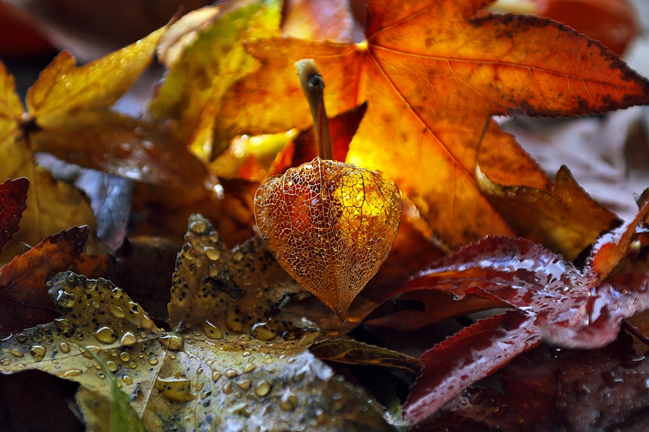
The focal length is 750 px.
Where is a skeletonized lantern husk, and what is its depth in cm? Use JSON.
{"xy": [329, 226], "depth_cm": 19.5}
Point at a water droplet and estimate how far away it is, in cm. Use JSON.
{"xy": [175, 388], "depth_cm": 19.2}
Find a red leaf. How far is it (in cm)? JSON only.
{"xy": [469, 359], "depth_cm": 18.8}
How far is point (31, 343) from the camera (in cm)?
19.4
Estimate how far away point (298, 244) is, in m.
0.199
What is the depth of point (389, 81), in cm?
24.2
